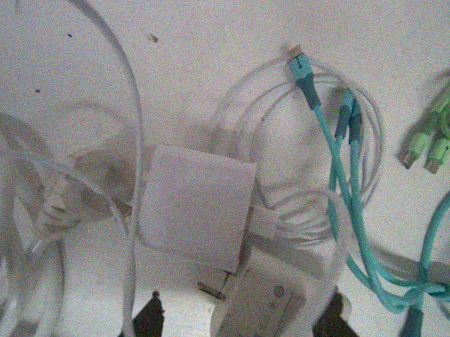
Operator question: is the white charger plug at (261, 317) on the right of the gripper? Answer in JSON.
{"value": true}
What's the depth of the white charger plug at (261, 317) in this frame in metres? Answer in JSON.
{"value_m": 0.103}
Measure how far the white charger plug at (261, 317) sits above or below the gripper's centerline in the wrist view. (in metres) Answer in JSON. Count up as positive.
{"up_m": -0.012}
